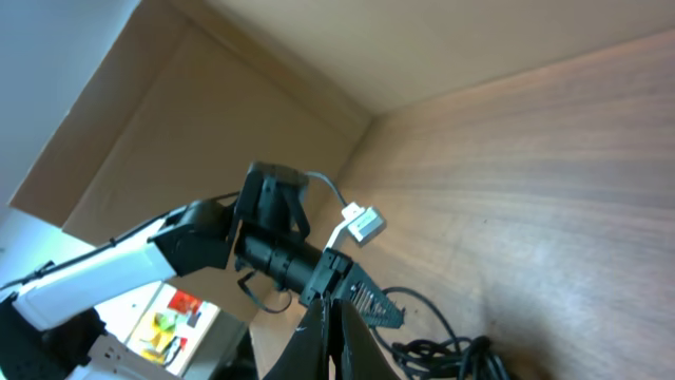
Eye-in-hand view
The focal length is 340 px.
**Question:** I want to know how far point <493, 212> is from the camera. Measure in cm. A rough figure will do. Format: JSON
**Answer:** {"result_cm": 47}

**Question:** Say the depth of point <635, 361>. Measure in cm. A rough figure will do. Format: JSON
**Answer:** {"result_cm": 26}

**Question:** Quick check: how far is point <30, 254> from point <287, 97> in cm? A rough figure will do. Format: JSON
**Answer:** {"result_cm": 203}

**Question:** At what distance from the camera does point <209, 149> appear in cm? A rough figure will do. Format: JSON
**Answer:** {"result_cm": 102}

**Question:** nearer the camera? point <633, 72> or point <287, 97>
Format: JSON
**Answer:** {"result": "point <633, 72>"}

